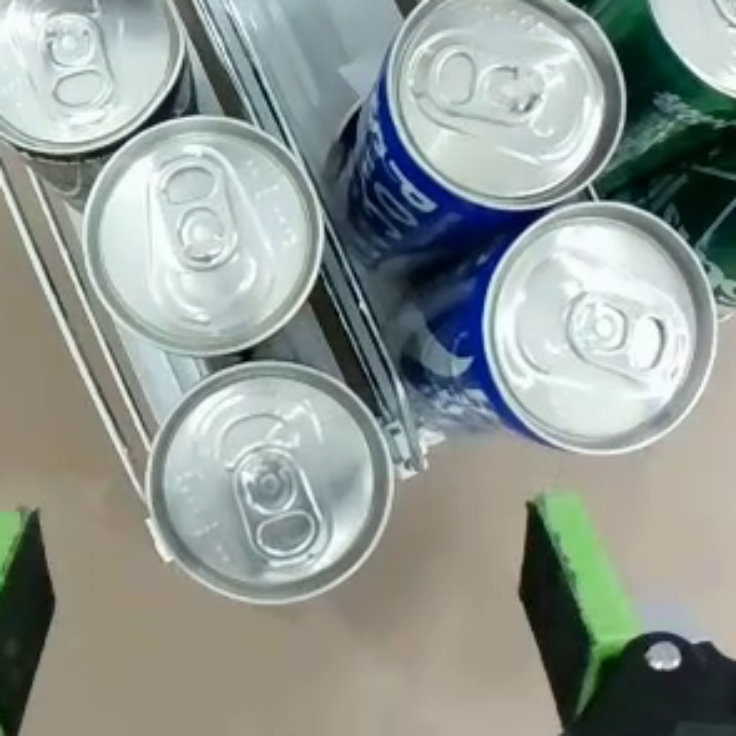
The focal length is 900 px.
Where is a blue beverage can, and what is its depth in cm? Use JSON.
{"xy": [570, 338], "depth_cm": 17.4}
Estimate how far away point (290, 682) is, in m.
0.30
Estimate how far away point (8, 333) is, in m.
0.31
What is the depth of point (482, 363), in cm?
17.7
